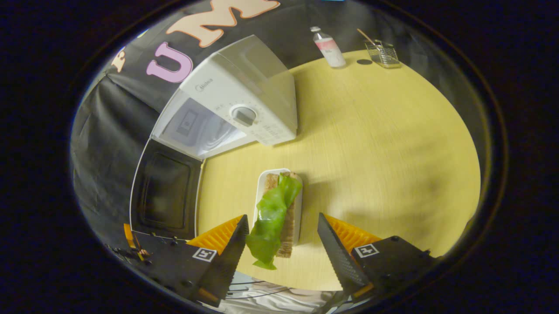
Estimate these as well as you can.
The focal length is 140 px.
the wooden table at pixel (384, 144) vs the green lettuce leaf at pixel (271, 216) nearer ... The green lettuce leaf
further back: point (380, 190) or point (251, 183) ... Point (251, 183)
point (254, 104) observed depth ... 20 cm
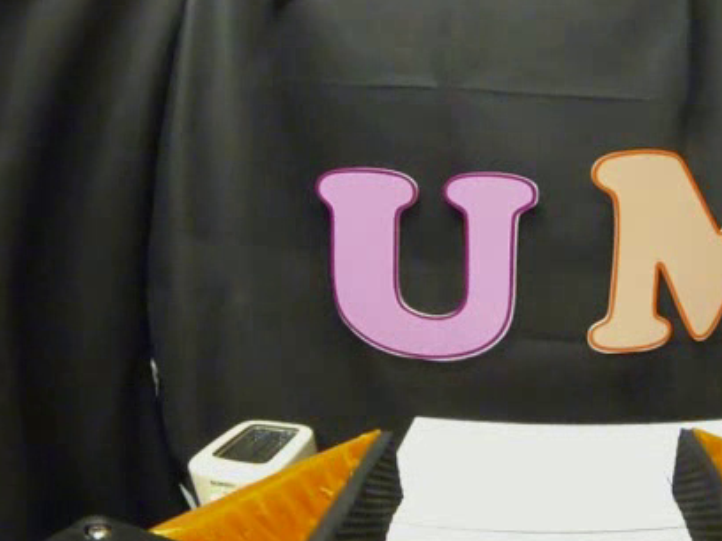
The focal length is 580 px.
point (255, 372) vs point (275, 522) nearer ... Point (275, 522)
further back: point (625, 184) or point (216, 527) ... Point (625, 184)
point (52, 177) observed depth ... 70 cm
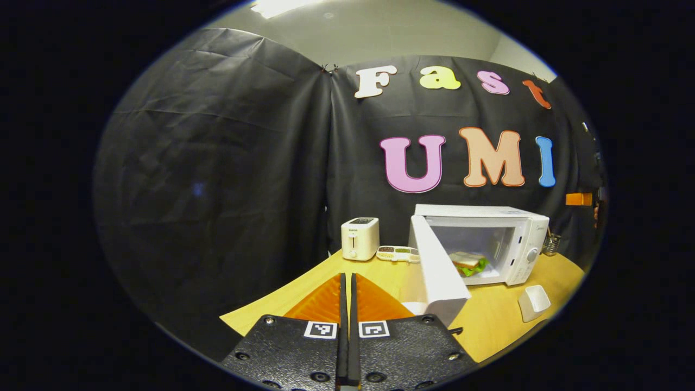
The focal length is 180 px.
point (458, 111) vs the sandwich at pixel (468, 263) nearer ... The sandwich at pixel (468, 263)
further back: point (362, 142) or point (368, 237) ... Point (362, 142)
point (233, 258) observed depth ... 45 cm
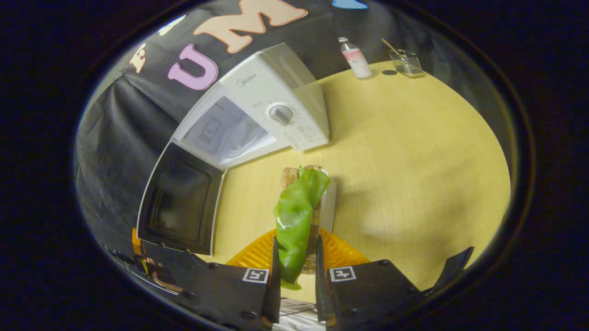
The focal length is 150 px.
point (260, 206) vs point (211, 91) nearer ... Point (211, 91)
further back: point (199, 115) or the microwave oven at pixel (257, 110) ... Point (199, 115)
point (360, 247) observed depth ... 18 cm
